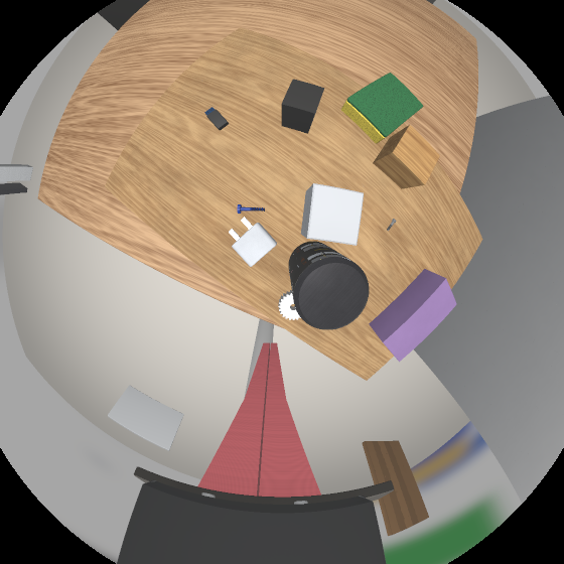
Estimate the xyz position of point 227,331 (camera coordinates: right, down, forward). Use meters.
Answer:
(-0.349, 0.317, 1.235)

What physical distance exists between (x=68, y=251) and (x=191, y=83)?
1896 millimetres

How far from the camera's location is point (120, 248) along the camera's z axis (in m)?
0.267

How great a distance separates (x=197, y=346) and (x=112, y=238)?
117.7cm

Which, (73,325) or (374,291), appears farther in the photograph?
(73,325)

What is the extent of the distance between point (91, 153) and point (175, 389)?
5.839 feet

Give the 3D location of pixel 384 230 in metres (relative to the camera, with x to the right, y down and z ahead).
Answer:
(0.148, -0.075, 0.262)

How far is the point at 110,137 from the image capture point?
7.99 inches

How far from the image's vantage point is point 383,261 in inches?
10.88

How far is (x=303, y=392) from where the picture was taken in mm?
1406

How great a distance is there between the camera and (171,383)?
4.603ft

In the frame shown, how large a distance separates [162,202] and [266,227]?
16.1cm

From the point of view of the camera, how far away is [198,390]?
1.414 m

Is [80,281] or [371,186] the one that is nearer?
[371,186]

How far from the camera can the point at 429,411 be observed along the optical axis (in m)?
1.638

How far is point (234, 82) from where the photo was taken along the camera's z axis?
19.1cm

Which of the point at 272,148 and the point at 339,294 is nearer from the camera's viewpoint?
the point at 339,294
